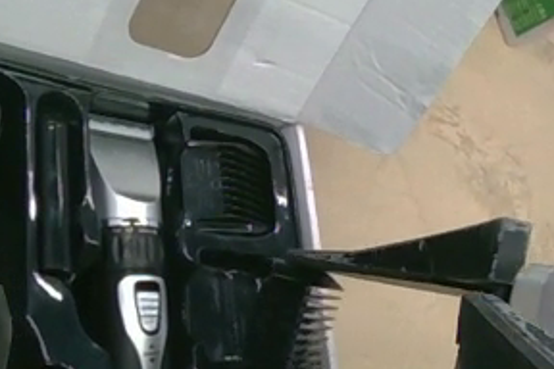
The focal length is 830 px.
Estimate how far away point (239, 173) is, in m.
0.415
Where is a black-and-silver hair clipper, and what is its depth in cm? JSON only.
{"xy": [122, 141], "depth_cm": 38.9}
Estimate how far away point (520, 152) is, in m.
0.729
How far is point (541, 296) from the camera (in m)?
0.207
